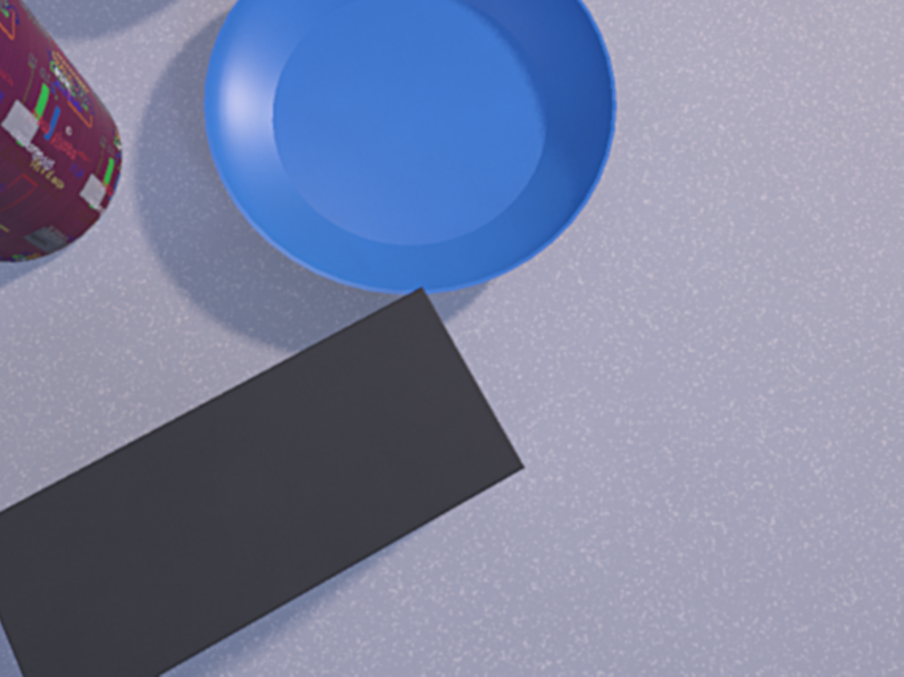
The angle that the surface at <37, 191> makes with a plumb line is 0°.
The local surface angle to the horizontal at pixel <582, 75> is 36°.
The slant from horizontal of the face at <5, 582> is 0°.
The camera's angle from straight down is 10°.
